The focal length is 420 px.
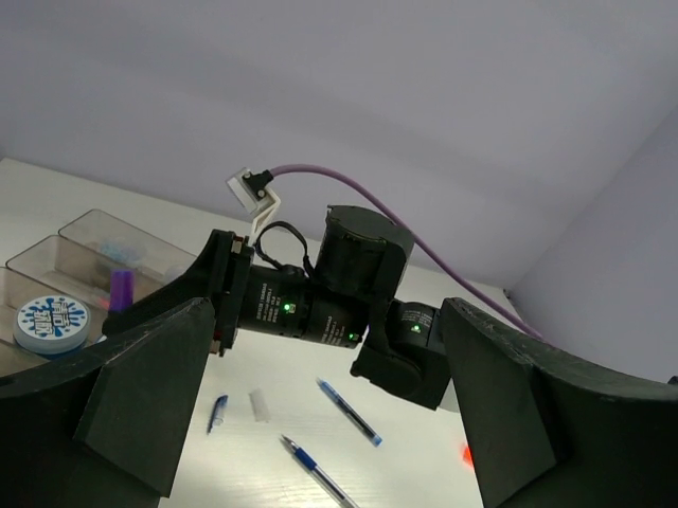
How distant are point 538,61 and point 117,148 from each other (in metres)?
0.762

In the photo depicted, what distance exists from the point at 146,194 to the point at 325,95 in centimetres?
37.1

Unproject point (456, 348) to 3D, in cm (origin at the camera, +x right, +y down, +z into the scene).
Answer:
(3.6, 2.8, 13.1)

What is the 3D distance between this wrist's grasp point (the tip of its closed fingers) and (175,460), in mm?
67

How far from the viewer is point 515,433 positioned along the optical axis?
0.087m

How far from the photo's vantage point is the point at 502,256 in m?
1.058

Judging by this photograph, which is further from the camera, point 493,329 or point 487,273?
point 487,273

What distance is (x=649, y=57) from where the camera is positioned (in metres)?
0.790

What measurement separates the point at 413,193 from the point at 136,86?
544 millimetres

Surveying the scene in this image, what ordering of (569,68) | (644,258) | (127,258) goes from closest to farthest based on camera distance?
(127,258) < (569,68) < (644,258)

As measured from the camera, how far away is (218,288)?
0.315 meters

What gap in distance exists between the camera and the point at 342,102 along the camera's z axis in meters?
0.724

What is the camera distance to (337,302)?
0.340 meters

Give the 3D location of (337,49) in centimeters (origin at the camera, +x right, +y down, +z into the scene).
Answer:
(-0.8, -34.2, 66.8)

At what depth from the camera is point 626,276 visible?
0.881 meters

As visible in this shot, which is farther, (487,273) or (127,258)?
(487,273)

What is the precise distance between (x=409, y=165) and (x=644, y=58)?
1.605 feet

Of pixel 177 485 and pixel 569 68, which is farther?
pixel 569 68

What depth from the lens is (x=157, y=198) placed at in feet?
2.506

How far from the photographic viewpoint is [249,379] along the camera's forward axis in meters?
0.543

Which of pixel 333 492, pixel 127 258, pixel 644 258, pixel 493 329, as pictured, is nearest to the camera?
pixel 493 329

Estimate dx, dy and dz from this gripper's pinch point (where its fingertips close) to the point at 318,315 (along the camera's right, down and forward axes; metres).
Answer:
(-0.013, 0.029, 0.189)

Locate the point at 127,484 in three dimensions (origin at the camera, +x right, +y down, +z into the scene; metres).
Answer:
(-0.048, 0.050, 0.091)

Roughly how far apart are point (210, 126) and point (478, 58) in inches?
19.00

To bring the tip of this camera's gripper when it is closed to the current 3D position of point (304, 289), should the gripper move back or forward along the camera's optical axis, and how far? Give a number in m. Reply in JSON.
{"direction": "forward", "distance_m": 0.192}

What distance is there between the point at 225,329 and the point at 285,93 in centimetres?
50.1

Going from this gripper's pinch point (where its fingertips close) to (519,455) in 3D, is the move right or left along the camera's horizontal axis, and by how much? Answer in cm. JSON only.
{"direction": "right", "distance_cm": 4.3}
